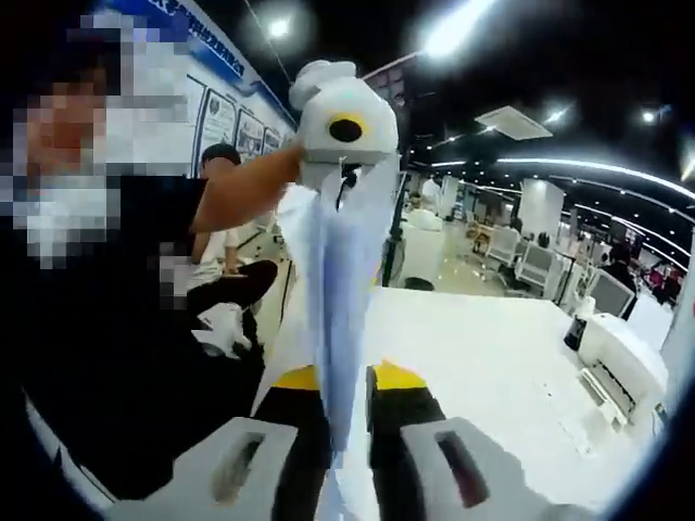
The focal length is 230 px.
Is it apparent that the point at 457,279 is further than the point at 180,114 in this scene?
Yes

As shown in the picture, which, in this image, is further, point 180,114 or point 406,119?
point 180,114

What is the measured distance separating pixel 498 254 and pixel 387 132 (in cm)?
377.3

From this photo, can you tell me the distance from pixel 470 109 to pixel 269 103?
10.247 feet

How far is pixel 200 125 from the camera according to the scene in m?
1.482

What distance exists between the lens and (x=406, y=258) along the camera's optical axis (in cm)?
210.6

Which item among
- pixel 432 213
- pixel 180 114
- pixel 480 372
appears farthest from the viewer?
pixel 432 213

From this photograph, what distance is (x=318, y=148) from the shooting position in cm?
15.1

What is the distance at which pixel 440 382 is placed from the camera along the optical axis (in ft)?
1.193

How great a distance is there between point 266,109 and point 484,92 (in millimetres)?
3149

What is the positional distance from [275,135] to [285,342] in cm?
404.8

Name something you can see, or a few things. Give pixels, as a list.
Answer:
- papers (339, 293)

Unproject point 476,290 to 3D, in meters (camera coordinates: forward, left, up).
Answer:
(2.771, -1.745, -0.364)

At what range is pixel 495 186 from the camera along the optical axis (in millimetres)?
4340

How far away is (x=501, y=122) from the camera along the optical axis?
87.49 inches

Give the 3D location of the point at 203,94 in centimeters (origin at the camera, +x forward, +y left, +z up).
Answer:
(133.0, 132.4, 154.4)

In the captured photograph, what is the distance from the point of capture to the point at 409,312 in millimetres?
609

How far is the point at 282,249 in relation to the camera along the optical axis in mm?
3085
